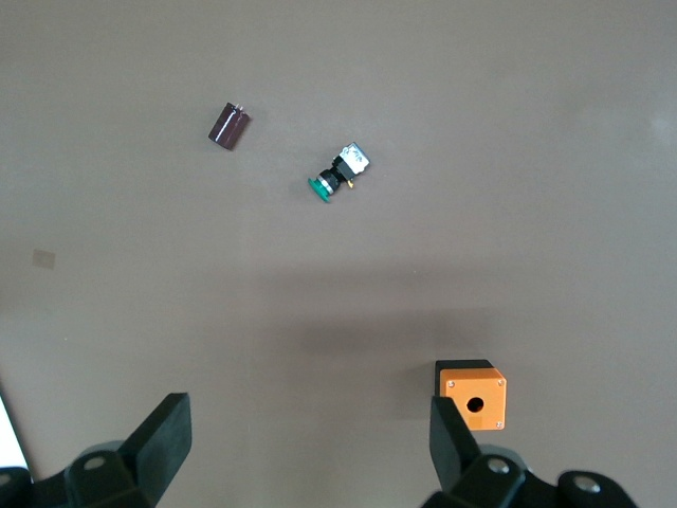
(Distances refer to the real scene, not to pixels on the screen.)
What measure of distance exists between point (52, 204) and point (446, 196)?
531mm

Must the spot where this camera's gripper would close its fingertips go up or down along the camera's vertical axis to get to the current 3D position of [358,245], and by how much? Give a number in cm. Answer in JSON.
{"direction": "up", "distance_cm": 7.4}

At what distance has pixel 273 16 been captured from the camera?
51.1 centimetres

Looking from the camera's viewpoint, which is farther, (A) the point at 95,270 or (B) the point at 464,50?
(A) the point at 95,270

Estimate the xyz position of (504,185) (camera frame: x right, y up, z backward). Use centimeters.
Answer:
(21.6, 9.3, -54.2)

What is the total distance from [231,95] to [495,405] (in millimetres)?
525

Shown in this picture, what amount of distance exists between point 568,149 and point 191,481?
711 mm

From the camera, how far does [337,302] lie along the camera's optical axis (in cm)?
56.6

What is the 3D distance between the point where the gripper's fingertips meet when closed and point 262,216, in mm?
412

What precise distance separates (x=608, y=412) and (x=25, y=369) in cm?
84.4

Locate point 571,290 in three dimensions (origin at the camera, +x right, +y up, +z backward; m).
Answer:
(0.319, -0.048, -0.563)

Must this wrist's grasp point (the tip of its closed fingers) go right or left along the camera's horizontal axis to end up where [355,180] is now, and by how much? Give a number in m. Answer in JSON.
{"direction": "right", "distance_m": 0.030}

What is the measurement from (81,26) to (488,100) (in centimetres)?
52.6

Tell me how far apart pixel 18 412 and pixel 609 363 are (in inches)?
33.72

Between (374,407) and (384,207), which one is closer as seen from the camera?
(384,207)

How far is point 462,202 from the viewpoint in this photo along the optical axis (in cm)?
54.5

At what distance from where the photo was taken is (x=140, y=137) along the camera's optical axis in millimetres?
534

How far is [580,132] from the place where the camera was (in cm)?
53.2

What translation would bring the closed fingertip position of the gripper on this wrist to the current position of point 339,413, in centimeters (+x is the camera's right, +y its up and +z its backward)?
(0.8, -16.8, -42.7)

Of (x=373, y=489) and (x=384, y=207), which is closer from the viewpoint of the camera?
(x=384, y=207)

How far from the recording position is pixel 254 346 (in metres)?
0.58

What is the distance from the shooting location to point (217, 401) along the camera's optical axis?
58.8 cm

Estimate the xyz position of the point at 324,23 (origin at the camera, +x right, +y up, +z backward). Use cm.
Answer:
(-2.1, 29.2, -51.2)

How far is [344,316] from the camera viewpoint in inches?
22.41

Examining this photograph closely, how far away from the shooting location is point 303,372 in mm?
581
